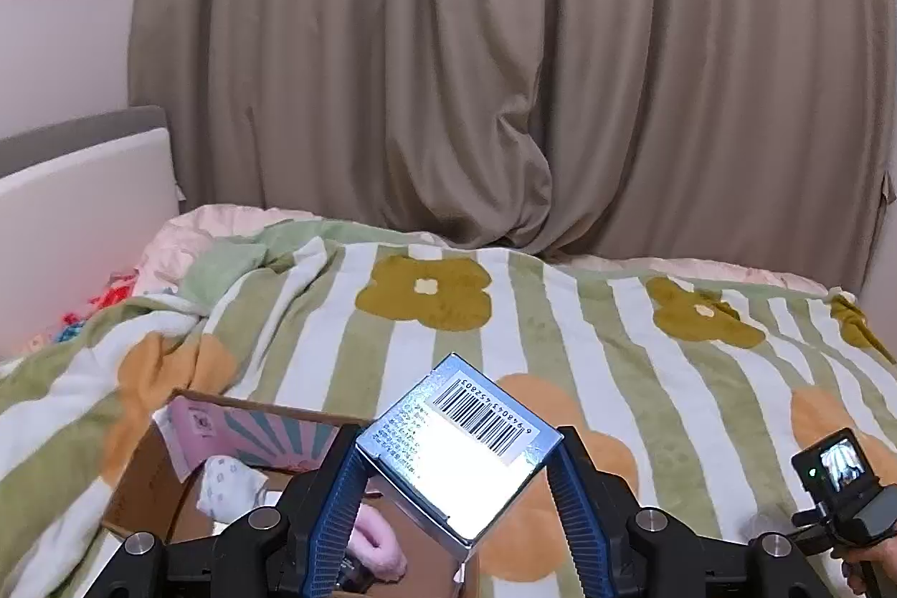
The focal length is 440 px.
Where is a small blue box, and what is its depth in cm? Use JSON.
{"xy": [457, 449], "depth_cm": 9.8}
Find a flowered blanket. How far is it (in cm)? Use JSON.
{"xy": [692, 388], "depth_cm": 58.4}
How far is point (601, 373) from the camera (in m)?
0.637
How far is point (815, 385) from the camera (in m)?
0.575
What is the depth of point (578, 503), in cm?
8.6
